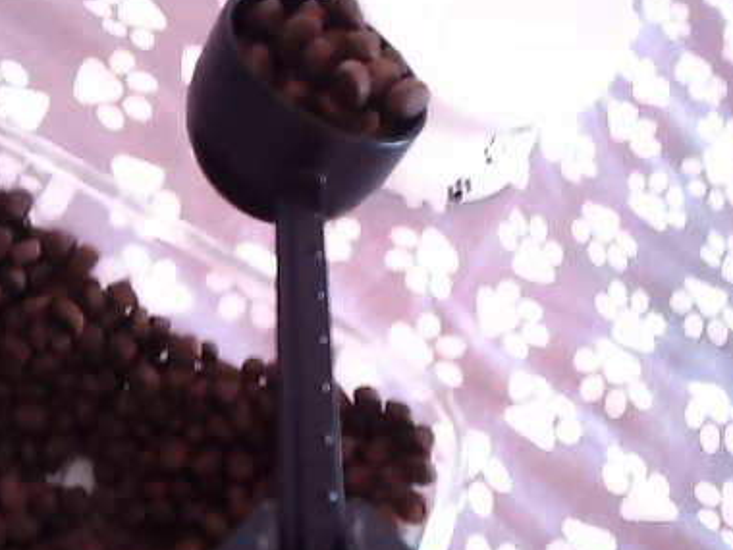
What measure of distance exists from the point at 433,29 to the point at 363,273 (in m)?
0.097

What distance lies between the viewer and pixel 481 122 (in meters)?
0.328

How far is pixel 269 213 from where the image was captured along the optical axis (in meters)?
0.170

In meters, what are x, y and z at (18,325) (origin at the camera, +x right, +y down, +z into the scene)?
(-0.093, 0.013, 0.225)

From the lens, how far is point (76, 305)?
23.3 centimetres

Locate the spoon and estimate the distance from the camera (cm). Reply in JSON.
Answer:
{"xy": [298, 155], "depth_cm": 16.1}

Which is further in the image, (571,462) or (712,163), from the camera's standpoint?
(712,163)

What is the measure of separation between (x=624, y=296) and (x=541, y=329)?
51 mm

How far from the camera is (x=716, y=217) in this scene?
439 millimetres

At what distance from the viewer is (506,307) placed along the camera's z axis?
356 millimetres

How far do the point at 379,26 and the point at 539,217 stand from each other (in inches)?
4.84

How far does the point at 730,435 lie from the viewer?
37.0 centimetres

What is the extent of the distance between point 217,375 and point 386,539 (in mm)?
137

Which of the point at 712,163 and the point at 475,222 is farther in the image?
the point at 712,163

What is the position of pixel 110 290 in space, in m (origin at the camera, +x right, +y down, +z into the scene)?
(-0.073, 0.004, 0.245)

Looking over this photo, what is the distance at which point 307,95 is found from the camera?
6.71 inches

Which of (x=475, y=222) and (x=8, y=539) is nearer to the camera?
(x=8, y=539)

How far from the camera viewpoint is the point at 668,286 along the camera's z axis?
401mm
